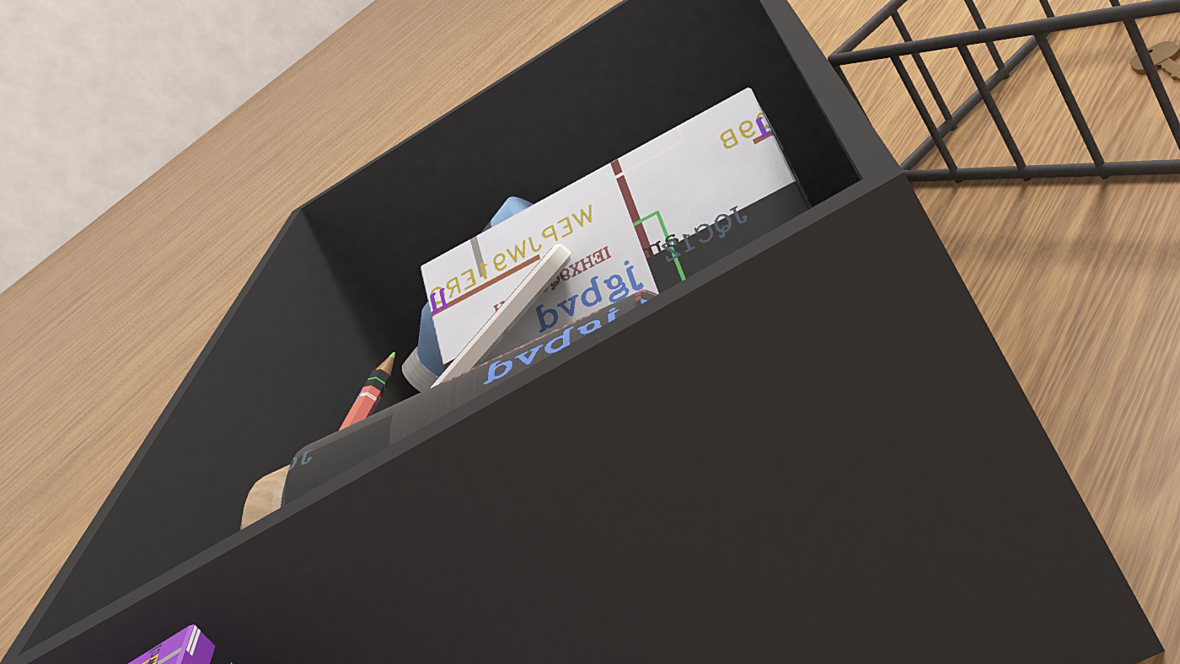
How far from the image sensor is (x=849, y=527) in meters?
0.333

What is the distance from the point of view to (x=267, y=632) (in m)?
0.351

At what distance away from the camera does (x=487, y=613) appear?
13.69 inches

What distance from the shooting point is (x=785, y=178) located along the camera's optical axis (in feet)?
1.581

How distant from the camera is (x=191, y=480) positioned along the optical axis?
1.599 feet

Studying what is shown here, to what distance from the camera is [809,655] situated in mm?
353

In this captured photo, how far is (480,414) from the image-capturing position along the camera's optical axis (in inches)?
12.55

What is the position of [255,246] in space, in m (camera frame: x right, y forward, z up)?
(-0.465, 1.703, 0.119)

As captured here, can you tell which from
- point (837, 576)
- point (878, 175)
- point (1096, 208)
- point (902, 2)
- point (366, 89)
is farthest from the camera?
point (366, 89)

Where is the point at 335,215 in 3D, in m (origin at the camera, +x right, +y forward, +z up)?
(-0.148, 0.712, 0.068)

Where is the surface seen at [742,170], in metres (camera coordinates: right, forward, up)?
(0.061, 0.493, 0.065)

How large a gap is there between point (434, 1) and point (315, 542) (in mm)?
2861

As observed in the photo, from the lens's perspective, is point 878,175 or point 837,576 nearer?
point 878,175

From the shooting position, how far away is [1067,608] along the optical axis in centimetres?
34.5

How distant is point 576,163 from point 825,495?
1.312ft

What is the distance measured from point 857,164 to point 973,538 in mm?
109

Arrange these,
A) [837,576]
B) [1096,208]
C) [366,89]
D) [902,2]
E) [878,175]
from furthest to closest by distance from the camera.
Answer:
[366,89] > [902,2] > [1096,208] > [837,576] > [878,175]

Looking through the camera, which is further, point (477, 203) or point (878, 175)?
point (477, 203)

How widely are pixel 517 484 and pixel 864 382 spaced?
95 mm

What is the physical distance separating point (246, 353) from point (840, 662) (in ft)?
1.091

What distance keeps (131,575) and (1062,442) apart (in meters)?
0.337

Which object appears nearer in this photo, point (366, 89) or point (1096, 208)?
point (1096, 208)

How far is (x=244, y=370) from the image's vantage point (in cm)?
56.5
